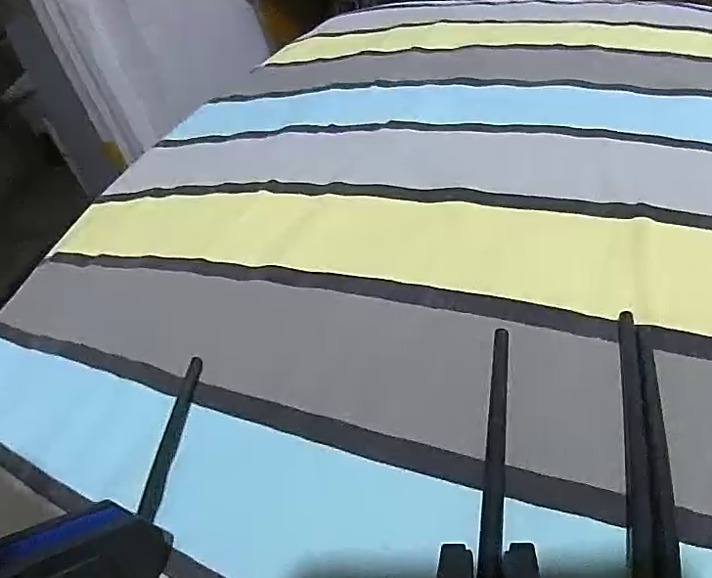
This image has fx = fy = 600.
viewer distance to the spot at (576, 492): 12.1cm.
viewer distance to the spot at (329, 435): 15.7cm.
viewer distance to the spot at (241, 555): 13.9cm.
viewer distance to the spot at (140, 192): 32.5cm.
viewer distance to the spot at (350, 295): 19.6cm.
